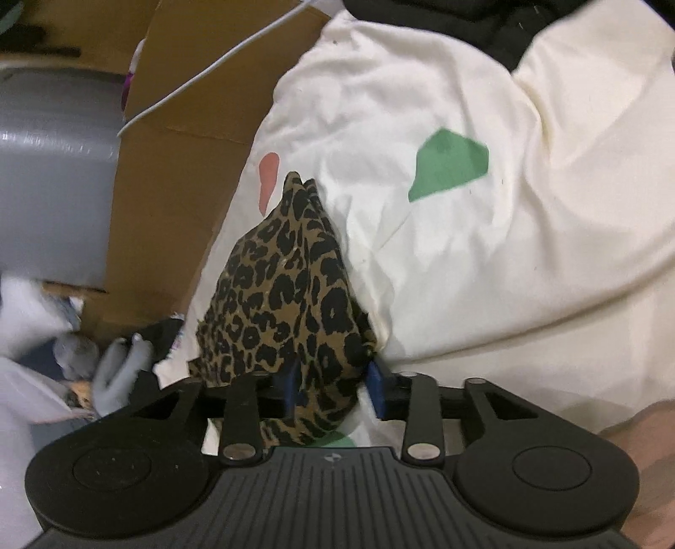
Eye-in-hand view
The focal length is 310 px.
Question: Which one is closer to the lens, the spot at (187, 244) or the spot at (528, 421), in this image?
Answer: the spot at (528, 421)

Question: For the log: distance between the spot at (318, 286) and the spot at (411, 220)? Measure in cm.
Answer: 6.5 centimeters

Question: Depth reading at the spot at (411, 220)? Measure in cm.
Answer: 16.7 centimeters

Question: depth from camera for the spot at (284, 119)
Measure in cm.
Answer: 31.4 centimeters

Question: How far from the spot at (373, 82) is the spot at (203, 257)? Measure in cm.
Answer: 53.3 centimeters

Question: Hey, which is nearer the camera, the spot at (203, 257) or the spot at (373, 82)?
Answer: the spot at (373, 82)

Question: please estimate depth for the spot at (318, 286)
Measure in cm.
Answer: 18.5 centimeters

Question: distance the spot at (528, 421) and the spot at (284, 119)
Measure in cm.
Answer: 35.0 centimeters

